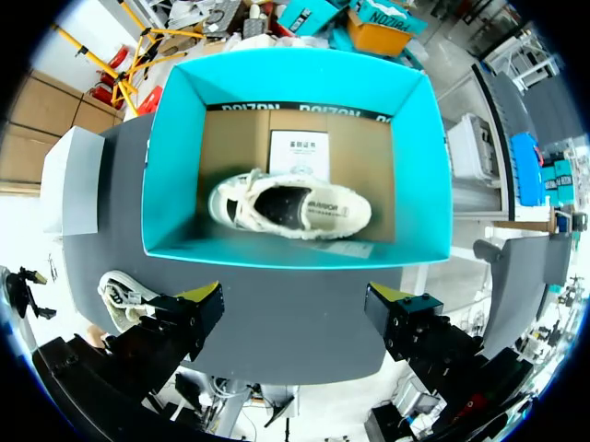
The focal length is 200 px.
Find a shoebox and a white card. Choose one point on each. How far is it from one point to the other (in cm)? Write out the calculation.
Shoebox: at (216, 123), depth ~ 33.8 cm
White card: at (298, 151), depth ~ 34.6 cm
Offset across the image ~ 17.9 cm
Depth offset = 34.6 - 33.8 = 0.8 cm
Distance = sqrt(offset across the image**2 + depth offset**2) = sqrt(17.9**2 + 0.8**2) = 17.9 cm
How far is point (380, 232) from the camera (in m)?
0.34
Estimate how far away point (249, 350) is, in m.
0.35
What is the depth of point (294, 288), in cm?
35.0
